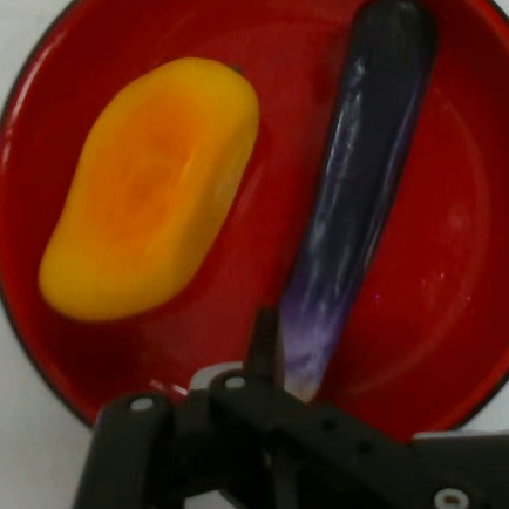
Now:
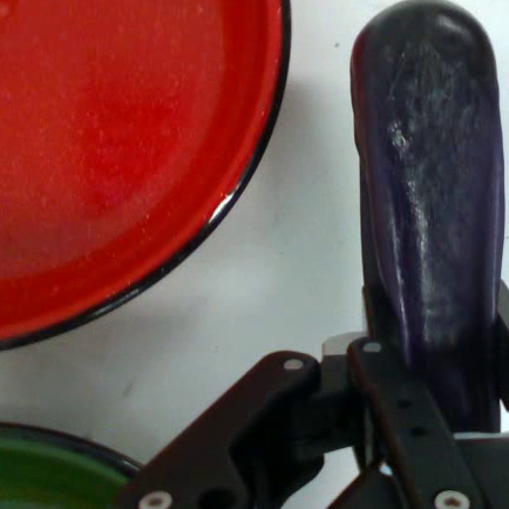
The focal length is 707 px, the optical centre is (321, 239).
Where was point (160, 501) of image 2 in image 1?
on the gripper
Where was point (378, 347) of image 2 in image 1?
on the gripper
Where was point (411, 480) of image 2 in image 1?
on the gripper
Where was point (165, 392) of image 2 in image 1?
out of view
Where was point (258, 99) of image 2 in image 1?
out of view
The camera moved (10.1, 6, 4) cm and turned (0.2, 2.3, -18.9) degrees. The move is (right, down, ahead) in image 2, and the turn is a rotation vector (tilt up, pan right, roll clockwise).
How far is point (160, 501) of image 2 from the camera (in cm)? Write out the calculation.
Match in image 1: it moves with the camera, so can't triangulate
Estimated depth ≈ 10.3 cm
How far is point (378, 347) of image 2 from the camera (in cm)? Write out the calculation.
Match in image 1: it moves with the camera, so can't triangulate
Estimated depth ≈ 14.7 cm
